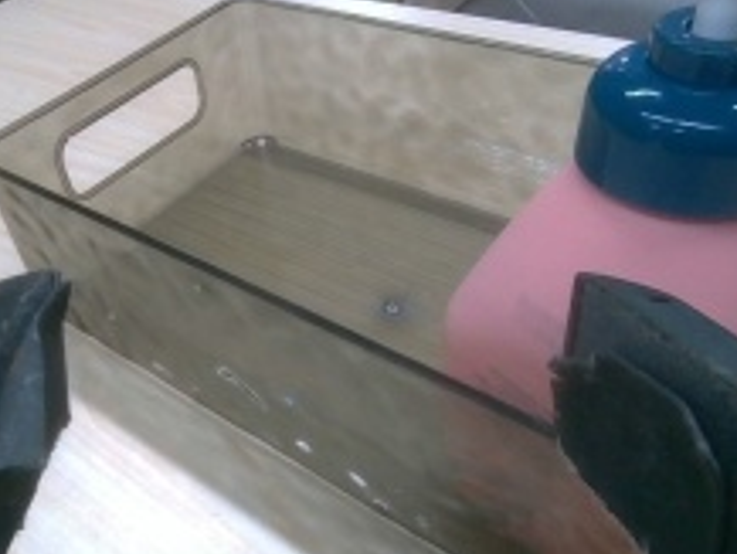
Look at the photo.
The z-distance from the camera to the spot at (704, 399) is 0.079 m.
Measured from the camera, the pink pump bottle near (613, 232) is 0.147 m away.
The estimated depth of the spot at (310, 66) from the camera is 0.338 m.
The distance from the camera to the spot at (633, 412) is 0.088 m.
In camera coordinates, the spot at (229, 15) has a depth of 0.329 m.
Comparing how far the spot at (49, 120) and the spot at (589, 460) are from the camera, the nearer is the spot at (589, 460).
